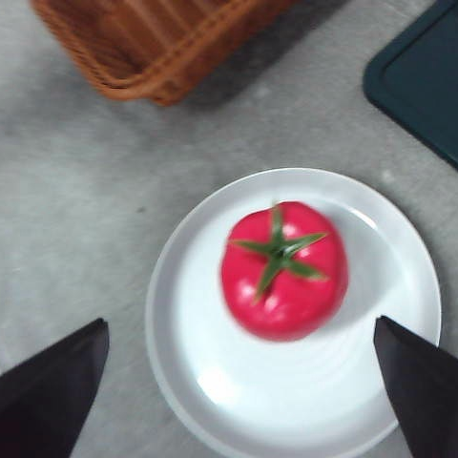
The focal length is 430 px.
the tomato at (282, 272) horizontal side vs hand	right
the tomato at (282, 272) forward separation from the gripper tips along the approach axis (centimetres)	10.6
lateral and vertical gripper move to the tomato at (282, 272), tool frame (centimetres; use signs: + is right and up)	[2.2, -3.6]
